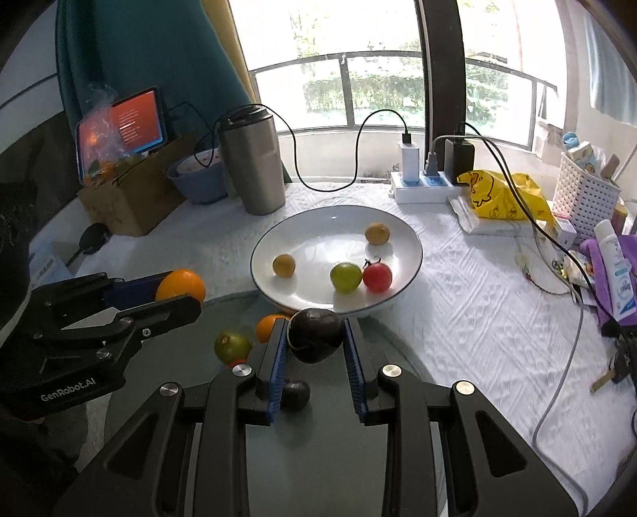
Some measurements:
Input: Figure out the depth difference between the spot at pixel (373, 159) and the closer spot at pixel (194, 403)
Use centimeters.
Output: Just about 164.5 cm.
Input: The spot at pixel (259, 80) is how far from the camera? Use centimeters.
Output: It's 157.6 cm away.
Input: For this image, determine the depth of the spot at pixel (330, 444). Use centimeters.
Output: Around 13.4 cm.
Input: The spot at pixel (243, 70) — depth? Use centimeters.
Output: Somewhere near 31.5 cm.
Input: How far off is the spot at pixel (373, 159) from the spot at pixel (243, 70)? Use centimeters.
Output: Estimated: 156.4 cm.
